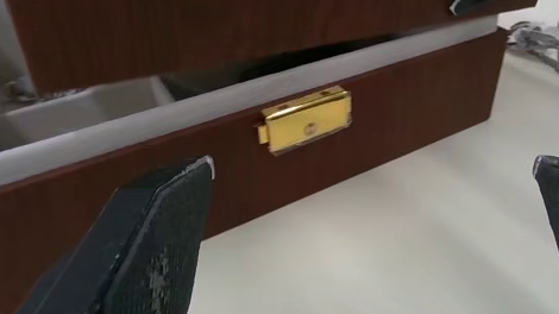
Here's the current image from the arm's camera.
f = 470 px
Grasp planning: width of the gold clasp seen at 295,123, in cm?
1.7 cm
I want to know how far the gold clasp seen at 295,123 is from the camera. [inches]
6.4 in
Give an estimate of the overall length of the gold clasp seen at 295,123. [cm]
3.6 cm
